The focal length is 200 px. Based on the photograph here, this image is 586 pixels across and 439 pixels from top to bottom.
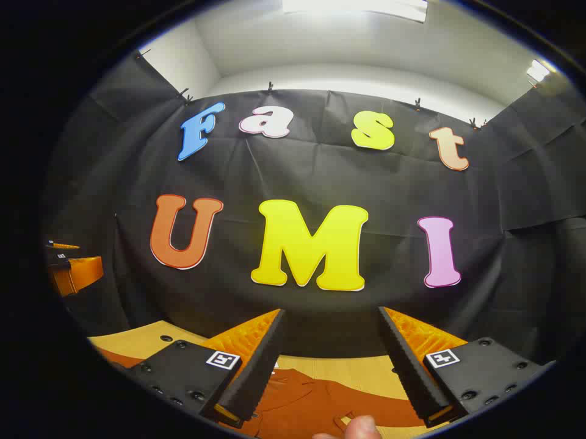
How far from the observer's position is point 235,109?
0.783 m

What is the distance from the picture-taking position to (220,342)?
88 millimetres

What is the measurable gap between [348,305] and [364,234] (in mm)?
263

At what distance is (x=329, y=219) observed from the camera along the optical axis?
1.988 ft

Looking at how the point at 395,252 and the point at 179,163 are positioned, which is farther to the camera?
the point at 179,163

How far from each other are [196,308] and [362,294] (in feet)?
1.949

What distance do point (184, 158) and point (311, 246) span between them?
689mm

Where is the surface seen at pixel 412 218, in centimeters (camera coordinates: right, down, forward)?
(41.2, -0.6, 58.9)

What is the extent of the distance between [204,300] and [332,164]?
2.390 feet

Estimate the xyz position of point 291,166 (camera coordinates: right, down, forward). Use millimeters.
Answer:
(-11, -217, 689)

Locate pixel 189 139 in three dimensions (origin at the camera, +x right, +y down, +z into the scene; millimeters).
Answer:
(-508, -415, 756)

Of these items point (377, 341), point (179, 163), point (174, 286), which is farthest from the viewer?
point (179, 163)

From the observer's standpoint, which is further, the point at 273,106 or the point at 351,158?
the point at 273,106

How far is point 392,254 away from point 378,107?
2.651 feet

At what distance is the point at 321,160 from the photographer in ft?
2.291

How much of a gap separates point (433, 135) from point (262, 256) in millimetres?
970

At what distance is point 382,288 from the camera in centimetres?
52.8

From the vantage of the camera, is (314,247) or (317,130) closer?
(314,247)

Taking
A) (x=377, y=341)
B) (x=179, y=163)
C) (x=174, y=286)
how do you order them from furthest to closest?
(x=179, y=163), (x=174, y=286), (x=377, y=341)

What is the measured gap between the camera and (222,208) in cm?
66.7

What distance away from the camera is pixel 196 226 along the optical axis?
25.87 inches

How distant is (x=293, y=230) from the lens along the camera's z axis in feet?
1.993

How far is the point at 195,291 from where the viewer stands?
602mm
